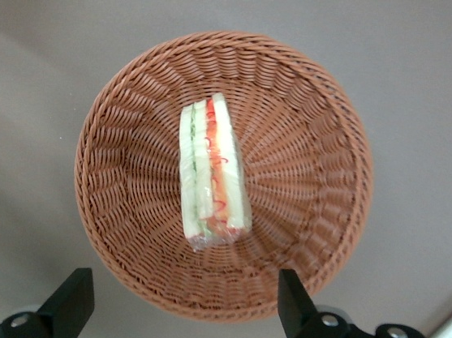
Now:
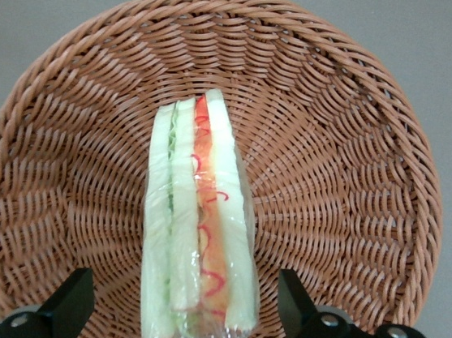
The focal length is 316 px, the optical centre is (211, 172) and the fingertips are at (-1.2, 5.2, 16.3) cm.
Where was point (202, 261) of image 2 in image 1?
[213, 195]
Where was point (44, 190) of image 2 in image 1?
[112, 168]
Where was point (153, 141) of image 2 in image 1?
[181, 130]
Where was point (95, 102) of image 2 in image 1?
[140, 107]
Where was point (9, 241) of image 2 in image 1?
[95, 201]
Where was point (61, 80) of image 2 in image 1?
[120, 97]
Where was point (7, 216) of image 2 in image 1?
[93, 185]
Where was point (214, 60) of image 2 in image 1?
[217, 72]
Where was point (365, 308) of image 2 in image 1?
[330, 232]
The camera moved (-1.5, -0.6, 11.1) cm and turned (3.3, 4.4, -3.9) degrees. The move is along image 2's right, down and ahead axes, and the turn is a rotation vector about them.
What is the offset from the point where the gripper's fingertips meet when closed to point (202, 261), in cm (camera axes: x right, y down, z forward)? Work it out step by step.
Same point in image 1: (213, 195)
Lens distortion: small
Without the rotation = (213, 195) rotated by (-3.3, -4.4, 3.9) degrees = (186, 213)
Shift in y = 213 - 261 = -48 px
Pixels from centre = 213 - 172 = 41 px
Depth = (focal length · move down - pixels from centre · move ahead) / shift = (316 · (-0.6) - 41 · 11.1) / (-48) = (-189.6 - 455.1) / (-48) = -644.7 / (-48) = 13.4 cm
Right of the camera = (x - centre x) · depth / focal length = (202 - 211) · 13.4 / 316 = -0.4 cm
Down from the camera = (y - centre y) · depth / focal length = (261 - 172) · 13.4 / 316 = 3.8 cm
From the fingertips = (right, down, depth) - fingertips = (-0.4, 3.8, 13.4) - (-1.2, 5.2, 16.3) = (0.8, -1.4, -2.9) cm
Between the fingers? no
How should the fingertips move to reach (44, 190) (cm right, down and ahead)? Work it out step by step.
Same point in image 1: (112, 168)
Lens distortion: small
Without the rotation = (112, 168) rotated by (-3.3, -4.4, 3.9) degrees = (85, 179)
Shift in x = 85 - 44 = 41 px
Pixels from centre = 85 - 211 = -126 px
Depth = (focal length · move right - pixels from centre · move ahead) / shift = (316 · (-1.5) - (-126) · 11.1) / 41 = (-474 - (-1398.6)) / 41 = 924.6 / 41 = 22.6 cm
Right of the camera ≈ -12.1 cm
Down from the camera ≈ 1.3 cm
From the fingertips = (right, down, depth) - fingertips = (-12.1, 1.3, 22.6) - (-1.2, 5.2, 16.3) = (-10.9, -3.9, 6.3) cm
Between the fingers? no
